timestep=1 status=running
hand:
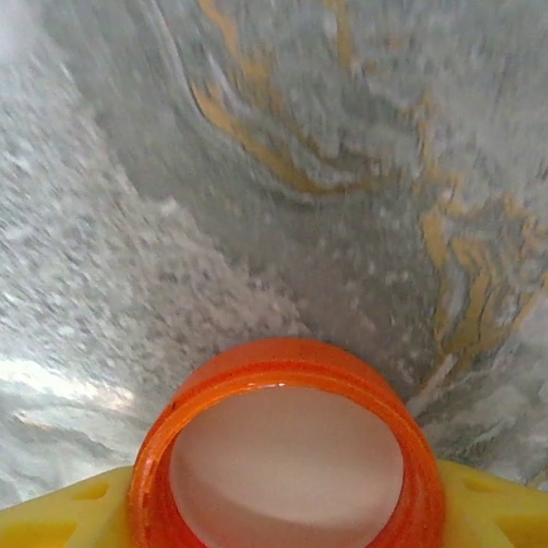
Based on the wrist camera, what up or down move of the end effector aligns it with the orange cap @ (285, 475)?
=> Up 0.3 centimetres
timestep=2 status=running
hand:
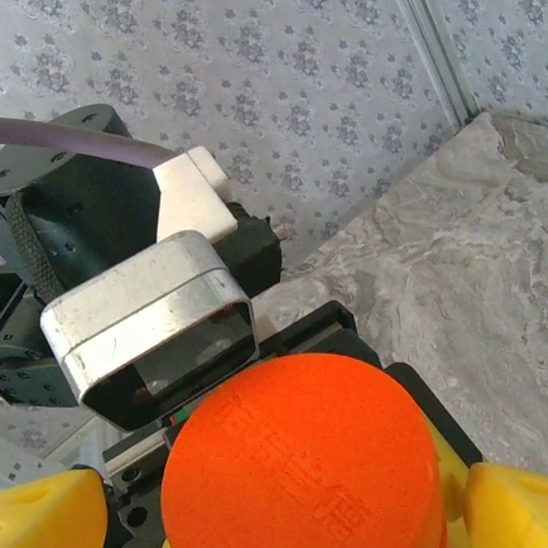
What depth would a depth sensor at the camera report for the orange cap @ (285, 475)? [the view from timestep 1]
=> 9.3 centimetres
